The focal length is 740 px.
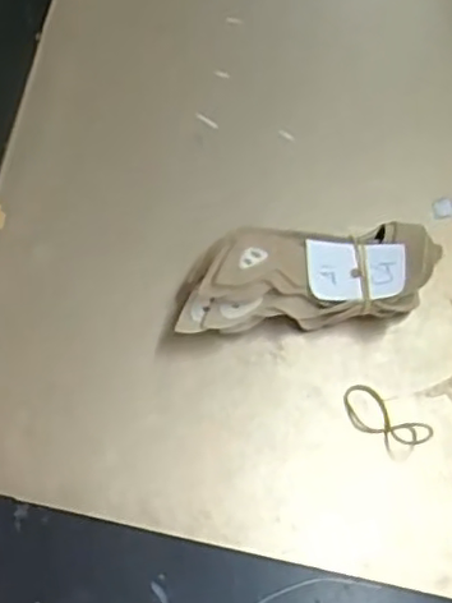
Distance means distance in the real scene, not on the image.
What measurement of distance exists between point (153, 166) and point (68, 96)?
7.7 cm

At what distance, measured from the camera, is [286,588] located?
0.347 meters

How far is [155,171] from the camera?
47.6cm

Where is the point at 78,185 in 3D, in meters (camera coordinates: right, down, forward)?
(-0.092, -0.070, 0.461)

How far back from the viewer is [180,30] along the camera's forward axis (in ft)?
1.724

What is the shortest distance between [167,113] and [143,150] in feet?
0.101

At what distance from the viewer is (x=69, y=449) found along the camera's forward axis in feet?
1.263

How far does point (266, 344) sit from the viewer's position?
16.95 inches

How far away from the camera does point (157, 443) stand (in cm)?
39.4

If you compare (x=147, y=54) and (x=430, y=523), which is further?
(x=147, y=54)

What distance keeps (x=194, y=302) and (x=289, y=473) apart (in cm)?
10.5

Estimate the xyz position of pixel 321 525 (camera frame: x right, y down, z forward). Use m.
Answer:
(0.049, 0.118, 0.387)

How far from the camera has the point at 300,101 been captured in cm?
51.7

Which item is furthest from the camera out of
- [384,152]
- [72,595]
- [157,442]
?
[384,152]

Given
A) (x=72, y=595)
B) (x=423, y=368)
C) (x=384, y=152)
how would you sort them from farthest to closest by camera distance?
(x=384, y=152) → (x=423, y=368) → (x=72, y=595)

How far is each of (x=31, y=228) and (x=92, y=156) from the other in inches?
2.51

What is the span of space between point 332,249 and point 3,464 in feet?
0.709

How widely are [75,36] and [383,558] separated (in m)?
0.382

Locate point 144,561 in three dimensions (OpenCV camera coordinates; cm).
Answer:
(-3.8, 12.5, 34.2)

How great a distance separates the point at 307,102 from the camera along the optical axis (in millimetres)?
519

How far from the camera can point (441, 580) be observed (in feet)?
1.252

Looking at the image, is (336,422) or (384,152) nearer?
(336,422)

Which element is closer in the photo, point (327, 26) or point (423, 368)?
point (423, 368)
